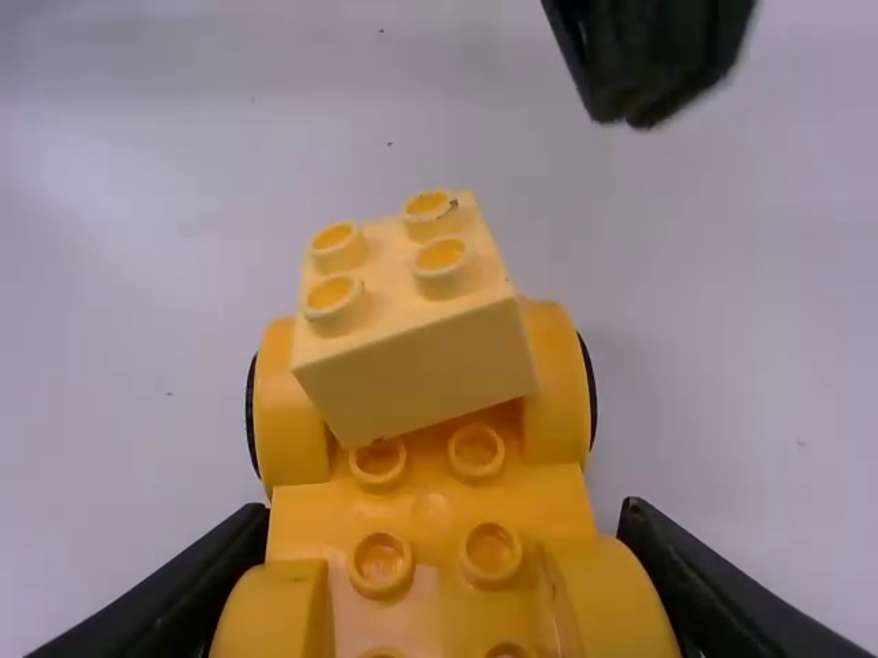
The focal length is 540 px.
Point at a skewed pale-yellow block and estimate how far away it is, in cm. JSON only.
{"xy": [419, 357], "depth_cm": 7.6}
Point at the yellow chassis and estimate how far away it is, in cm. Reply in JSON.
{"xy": [430, 514], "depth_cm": 8.4}
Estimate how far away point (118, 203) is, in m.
0.177
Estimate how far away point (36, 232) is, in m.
0.169
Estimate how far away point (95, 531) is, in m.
0.107
